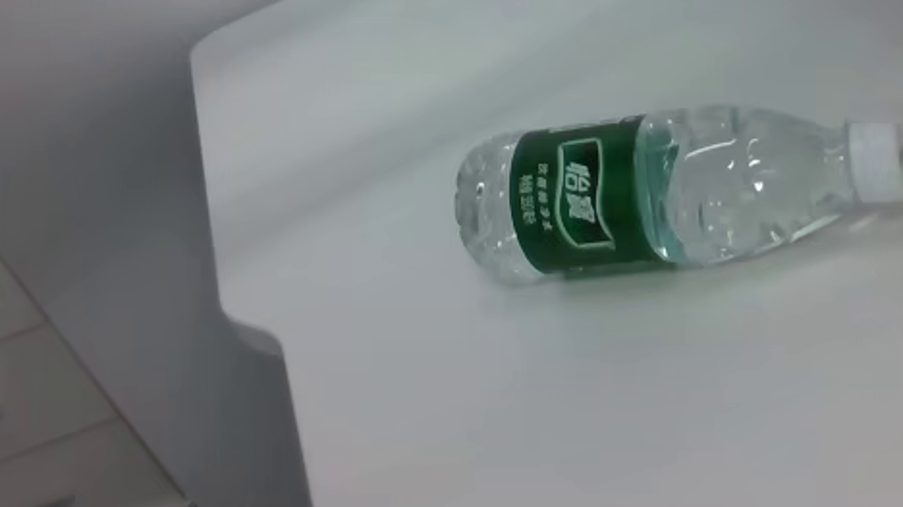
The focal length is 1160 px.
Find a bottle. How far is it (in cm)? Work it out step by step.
Position in the image: (712, 184)
Opposite edges: (675, 111), (689, 265)
Size in pixels = √((689 − 675)² + (265 − 111)²) = 155 px
Physical size ≈ 6.0 cm
Distance from the camera = focal length × physical size ÷ size in pixels = 1160 × 6.0 ÷ 155 = 44.9 cm
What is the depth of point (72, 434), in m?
1.279
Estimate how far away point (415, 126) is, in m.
0.652
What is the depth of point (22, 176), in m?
0.886
